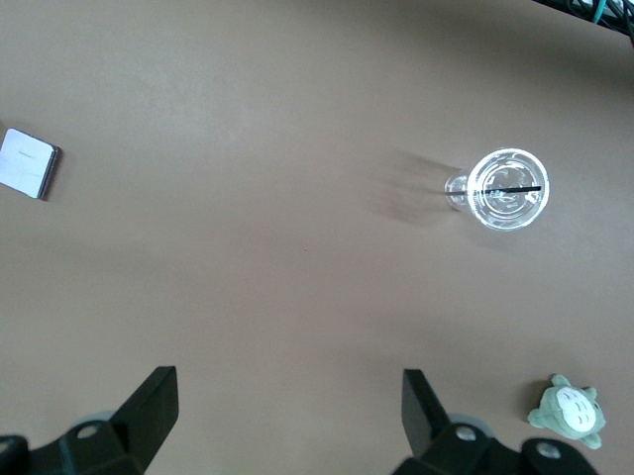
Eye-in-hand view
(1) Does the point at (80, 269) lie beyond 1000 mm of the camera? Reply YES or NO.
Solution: NO
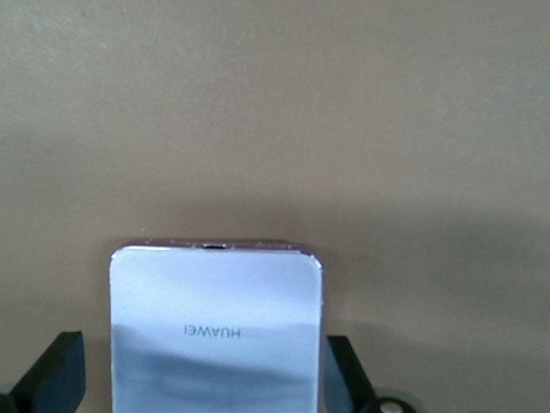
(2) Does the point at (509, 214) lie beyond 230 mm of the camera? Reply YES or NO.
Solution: NO
